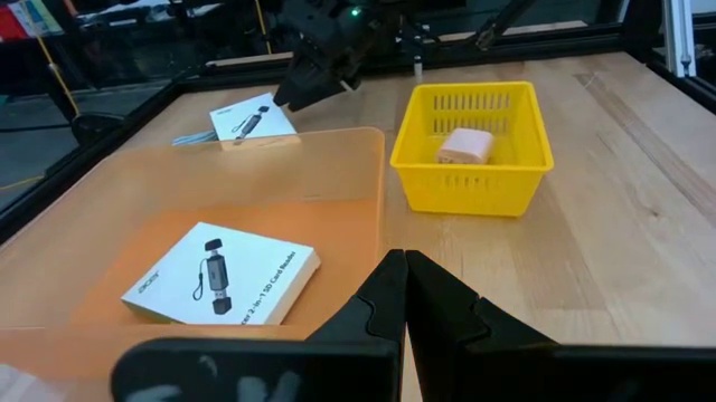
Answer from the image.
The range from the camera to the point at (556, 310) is 222 mm.
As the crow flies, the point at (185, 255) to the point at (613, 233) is 321 mm.
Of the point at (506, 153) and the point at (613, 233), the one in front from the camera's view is the point at (613, 233).
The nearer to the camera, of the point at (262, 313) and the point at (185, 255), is the point at (262, 313).
